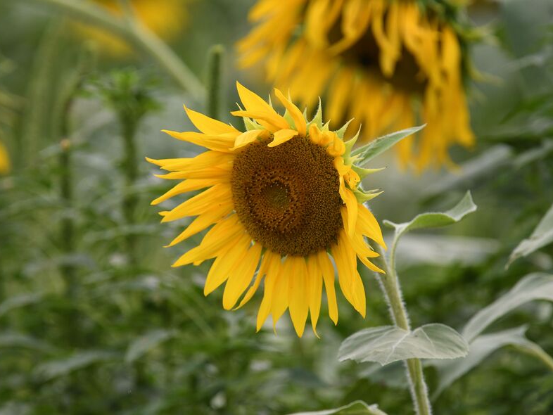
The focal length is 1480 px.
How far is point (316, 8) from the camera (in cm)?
135.4
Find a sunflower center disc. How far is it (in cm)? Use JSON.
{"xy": [288, 196], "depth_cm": 93.4}
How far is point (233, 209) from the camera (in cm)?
97.9
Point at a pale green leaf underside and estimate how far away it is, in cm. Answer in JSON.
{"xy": [532, 293], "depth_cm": 99.8}
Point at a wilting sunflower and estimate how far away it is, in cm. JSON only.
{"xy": [274, 211], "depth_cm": 94.5}
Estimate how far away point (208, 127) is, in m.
0.93
